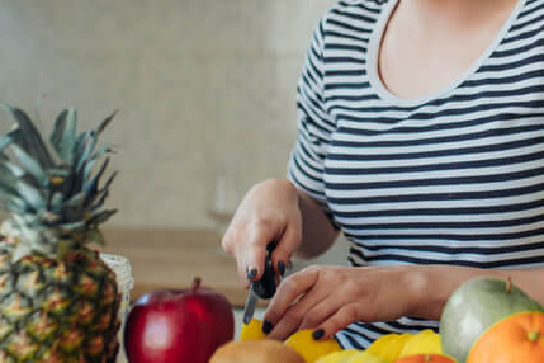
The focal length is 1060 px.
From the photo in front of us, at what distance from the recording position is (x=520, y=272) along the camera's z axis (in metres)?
1.09

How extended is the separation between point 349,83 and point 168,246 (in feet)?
4.49

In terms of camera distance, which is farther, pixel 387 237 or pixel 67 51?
pixel 67 51

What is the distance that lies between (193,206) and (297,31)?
531 mm

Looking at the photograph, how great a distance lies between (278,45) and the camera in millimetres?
2707

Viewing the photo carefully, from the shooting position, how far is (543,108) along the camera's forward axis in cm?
115

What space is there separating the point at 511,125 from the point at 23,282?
23.1 inches

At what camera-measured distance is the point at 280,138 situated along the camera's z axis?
273cm

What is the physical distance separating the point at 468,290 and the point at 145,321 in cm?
26

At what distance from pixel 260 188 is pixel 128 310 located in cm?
30

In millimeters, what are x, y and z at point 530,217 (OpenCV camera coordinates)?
(291, 41, 1179)

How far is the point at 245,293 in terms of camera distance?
6.92 feet

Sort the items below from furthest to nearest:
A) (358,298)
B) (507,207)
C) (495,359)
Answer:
(507,207), (358,298), (495,359)

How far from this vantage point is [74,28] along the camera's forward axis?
9.25ft

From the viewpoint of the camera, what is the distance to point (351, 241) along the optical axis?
1.35 metres

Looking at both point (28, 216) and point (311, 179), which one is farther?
point (311, 179)

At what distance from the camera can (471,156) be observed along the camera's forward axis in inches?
46.8

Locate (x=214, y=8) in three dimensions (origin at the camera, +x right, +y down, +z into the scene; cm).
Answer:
(-15, -45, 273)

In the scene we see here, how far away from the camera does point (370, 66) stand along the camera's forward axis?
51.6 inches

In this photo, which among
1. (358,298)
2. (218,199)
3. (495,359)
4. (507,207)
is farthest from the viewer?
(218,199)

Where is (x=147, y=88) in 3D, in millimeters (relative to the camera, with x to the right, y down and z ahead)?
(-323, -244, 2791)

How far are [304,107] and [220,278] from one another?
2.83 feet

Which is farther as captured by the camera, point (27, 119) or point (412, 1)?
point (412, 1)
